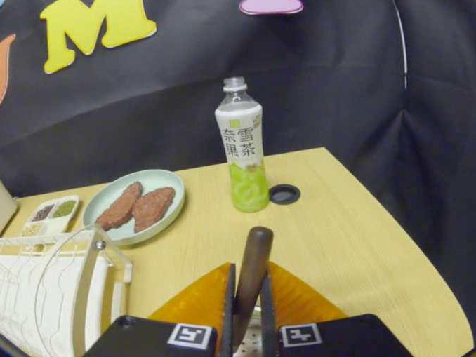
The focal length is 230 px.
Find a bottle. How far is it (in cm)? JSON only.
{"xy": [240, 111], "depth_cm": 25.2}
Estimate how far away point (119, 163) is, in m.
0.55
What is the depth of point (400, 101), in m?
0.57
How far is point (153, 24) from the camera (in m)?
0.38
